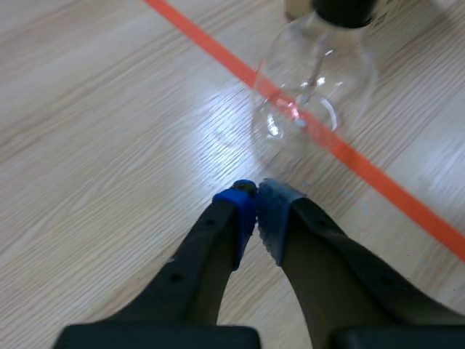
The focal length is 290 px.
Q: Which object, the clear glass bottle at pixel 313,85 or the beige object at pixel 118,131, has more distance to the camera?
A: beige object
